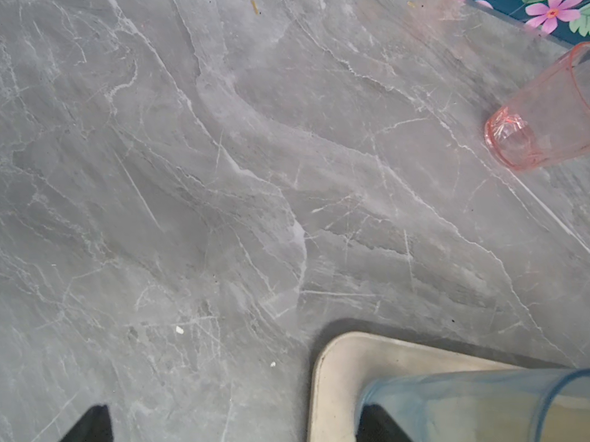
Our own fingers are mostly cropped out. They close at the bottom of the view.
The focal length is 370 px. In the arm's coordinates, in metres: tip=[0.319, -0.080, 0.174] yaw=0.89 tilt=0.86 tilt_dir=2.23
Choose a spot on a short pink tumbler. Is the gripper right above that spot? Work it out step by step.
Short pink tumbler: pixel (580, 109)
Where the gripper would land: (170, 392)
Offset right in the picture ≈ 0.298 m
Offset up in the picture ≈ 0.188 m
Picture right, in the arm's axes = (cos(yaw), sin(yaw)) = (cos(0.89), sin(0.89)) = (0.629, 0.777)
Picture up, in the arm's axes = (-sin(yaw), cos(yaw)) = (-0.777, 0.629)
Move = offset right × picture right + offset up × picture up = 0.298 × (0.629, 0.777) + 0.188 × (-0.777, 0.629) = (0.041, 0.350) m
New position = tip + move = (0.319, -0.080) + (0.041, 0.350) = (0.360, 0.270) m
Distance to move = √(0.041² + 0.350²) = 0.352 m
Lined up (within 0.02 m)? 0.352 ≥ 0.02, so no
